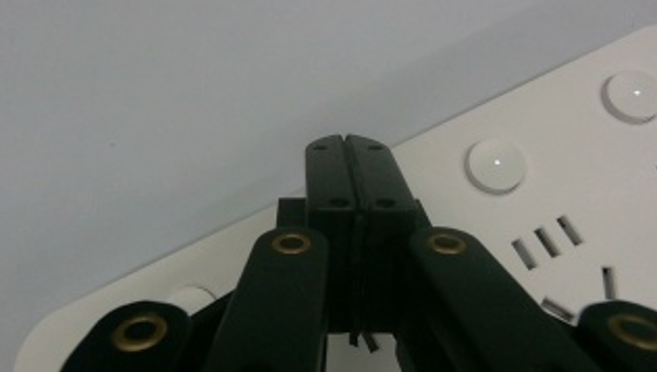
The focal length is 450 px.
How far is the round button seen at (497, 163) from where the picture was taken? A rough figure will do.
12cm
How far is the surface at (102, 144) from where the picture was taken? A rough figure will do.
16cm
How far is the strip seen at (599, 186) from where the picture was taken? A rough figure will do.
11cm
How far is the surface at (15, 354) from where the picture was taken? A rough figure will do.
13cm
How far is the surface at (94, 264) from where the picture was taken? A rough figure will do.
14cm
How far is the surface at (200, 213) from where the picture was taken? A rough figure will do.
15cm
